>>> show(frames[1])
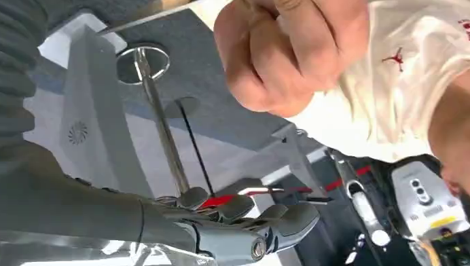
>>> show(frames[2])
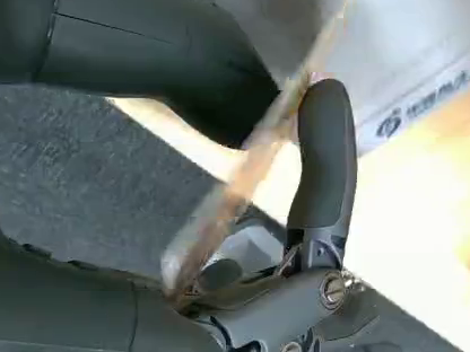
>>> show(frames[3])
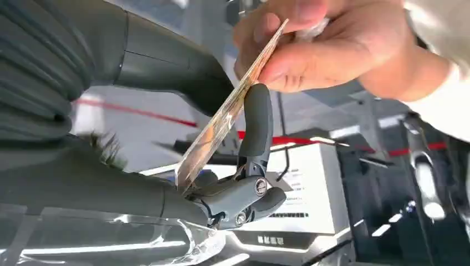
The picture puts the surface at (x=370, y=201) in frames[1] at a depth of 1.69 m.
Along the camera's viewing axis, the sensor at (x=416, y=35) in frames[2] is 0.15 m out.
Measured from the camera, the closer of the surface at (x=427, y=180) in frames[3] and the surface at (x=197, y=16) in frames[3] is the surface at (x=197, y=16) in frames[3].
